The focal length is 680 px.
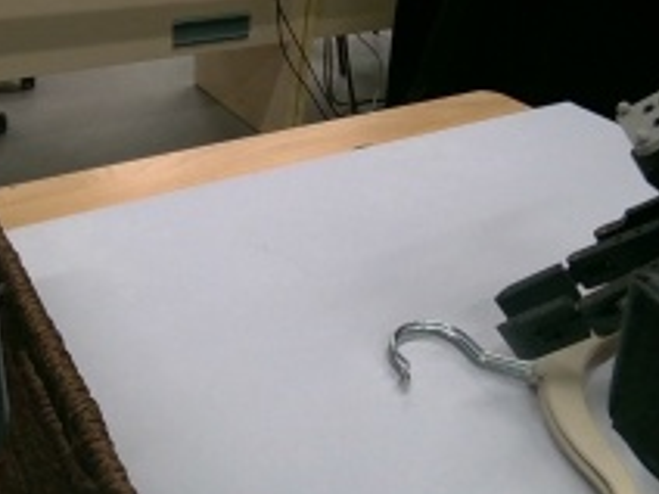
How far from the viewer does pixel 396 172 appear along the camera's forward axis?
1.912 feet

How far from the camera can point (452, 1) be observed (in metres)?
1.486

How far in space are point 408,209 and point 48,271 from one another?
0.271 metres

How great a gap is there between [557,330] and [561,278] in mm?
35

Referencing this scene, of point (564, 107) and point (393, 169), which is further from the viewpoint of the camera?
point (564, 107)

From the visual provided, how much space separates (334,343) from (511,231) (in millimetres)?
196

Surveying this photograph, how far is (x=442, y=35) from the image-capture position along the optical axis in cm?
153.9

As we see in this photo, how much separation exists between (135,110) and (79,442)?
2.012m

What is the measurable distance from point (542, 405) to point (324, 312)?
0.130 meters

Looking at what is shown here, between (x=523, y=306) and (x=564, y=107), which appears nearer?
(x=523, y=306)

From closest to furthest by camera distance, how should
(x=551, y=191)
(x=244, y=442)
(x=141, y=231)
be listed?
(x=244, y=442), (x=141, y=231), (x=551, y=191)

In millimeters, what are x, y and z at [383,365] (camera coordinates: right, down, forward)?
(29, 66, 385)

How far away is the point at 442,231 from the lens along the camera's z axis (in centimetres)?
51.2

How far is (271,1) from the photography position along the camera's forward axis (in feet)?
5.473

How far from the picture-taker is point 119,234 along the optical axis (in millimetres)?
455

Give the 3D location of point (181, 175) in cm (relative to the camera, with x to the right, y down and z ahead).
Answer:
(-12.9, -6.2, 57.4)

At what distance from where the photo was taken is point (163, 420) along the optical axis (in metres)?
0.325

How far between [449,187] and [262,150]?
6.87 inches

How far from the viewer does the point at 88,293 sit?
39.8 centimetres

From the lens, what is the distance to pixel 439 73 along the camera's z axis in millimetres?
1609

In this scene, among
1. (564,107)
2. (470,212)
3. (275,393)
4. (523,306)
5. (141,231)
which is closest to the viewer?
(275,393)

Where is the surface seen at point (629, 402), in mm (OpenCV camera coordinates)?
(40, 21, 97)
